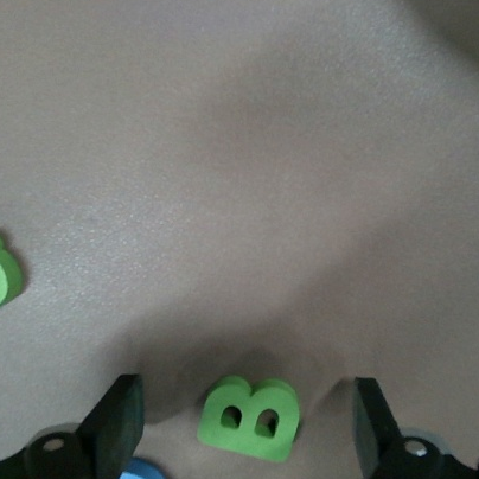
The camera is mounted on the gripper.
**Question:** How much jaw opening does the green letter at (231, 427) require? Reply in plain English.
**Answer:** That'd be about 1.2 inches.

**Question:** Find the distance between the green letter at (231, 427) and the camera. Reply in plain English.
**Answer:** Around 5.8 inches.

